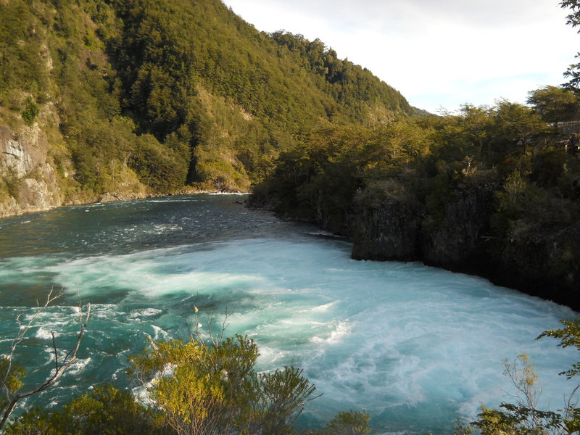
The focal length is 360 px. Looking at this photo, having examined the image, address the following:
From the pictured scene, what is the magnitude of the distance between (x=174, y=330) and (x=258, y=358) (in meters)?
4.05

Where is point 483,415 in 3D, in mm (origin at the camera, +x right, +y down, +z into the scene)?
(3261, 3334, 6059)

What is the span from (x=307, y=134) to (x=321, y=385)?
42548 mm

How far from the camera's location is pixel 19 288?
19.6 meters

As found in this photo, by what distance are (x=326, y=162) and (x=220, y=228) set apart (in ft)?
48.7

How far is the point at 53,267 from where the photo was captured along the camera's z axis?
24.2 metres

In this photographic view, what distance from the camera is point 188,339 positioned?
13719 mm

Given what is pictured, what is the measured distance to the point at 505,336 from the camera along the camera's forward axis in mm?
12898

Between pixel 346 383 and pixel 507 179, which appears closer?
pixel 346 383

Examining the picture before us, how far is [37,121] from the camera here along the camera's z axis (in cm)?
7181

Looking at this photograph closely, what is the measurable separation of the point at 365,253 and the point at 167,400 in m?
20.2

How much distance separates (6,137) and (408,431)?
71787mm

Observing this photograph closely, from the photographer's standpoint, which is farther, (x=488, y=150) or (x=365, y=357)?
(x=488, y=150)

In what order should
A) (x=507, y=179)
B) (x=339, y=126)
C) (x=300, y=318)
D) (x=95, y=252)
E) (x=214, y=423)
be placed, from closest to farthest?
(x=214, y=423) < (x=300, y=318) < (x=507, y=179) < (x=95, y=252) < (x=339, y=126)

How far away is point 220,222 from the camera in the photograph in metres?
43.9

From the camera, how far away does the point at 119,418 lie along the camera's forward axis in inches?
249

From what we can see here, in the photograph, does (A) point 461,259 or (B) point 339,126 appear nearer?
(A) point 461,259

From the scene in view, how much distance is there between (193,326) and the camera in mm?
14469

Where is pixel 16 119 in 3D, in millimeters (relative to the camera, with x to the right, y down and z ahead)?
(-47883, -17060, 62812)

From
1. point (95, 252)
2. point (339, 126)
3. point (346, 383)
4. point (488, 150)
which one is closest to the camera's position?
point (346, 383)

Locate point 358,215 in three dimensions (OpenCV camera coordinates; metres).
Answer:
(4.87, -0.13, 25.50)

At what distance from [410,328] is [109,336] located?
11.4 metres

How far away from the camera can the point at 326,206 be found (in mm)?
36938
